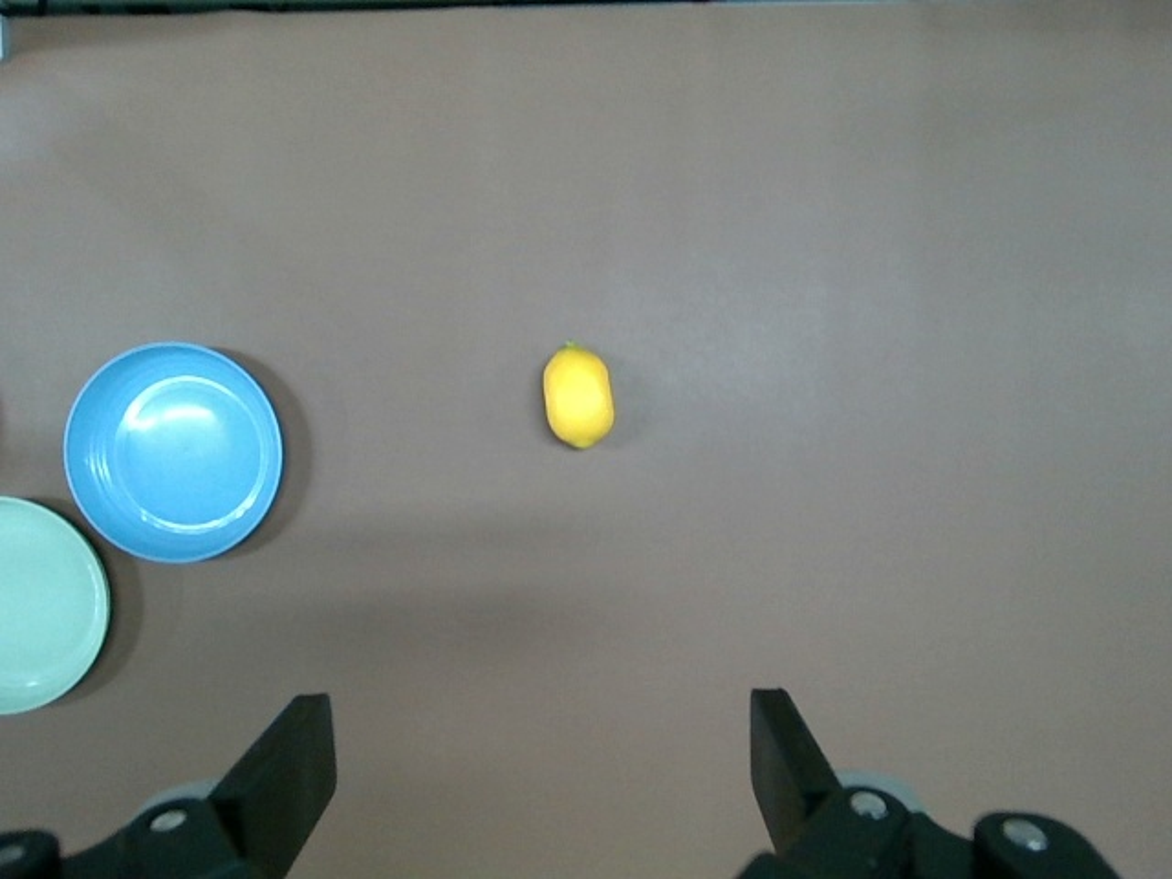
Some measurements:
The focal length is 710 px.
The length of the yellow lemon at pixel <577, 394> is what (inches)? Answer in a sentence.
Measured along its longest side, the yellow lemon at pixel <577, 394> is about 3.4 in.
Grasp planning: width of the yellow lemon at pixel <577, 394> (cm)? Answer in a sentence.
The yellow lemon at pixel <577, 394> has a width of 6.0 cm.
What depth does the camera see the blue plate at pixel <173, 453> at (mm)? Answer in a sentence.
The distance from the camera to the blue plate at pixel <173, 453> is 652 mm.
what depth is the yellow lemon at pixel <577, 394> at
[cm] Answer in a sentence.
The distance from the camera to the yellow lemon at pixel <577, 394> is 58.5 cm.
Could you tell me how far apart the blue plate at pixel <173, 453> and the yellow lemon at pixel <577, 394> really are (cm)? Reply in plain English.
Straight-line distance, the blue plate at pixel <173, 453> to the yellow lemon at pixel <577, 394>: 38.5 cm.
